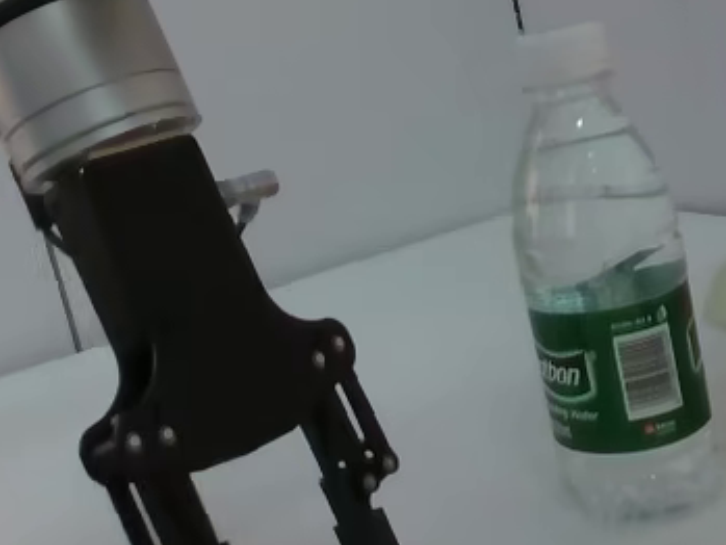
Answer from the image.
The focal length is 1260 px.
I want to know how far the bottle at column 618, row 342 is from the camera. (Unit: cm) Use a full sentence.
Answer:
The bottle at column 618, row 342 has a depth from the camera of 43.5 centimetres.
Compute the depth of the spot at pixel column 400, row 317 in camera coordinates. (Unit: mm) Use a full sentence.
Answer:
Relative to the camera, the spot at pixel column 400, row 317 sits at a depth of 797 millimetres.
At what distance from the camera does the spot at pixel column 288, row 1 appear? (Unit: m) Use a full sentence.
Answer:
The spot at pixel column 288, row 1 sits 0.922 metres from the camera.
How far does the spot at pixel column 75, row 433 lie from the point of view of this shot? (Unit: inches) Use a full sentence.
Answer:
The spot at pixel column 75, row 433 has a depth from the camera of 28.0 inches.
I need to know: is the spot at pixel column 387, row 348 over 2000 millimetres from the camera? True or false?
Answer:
false
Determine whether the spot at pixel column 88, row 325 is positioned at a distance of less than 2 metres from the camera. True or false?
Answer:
true
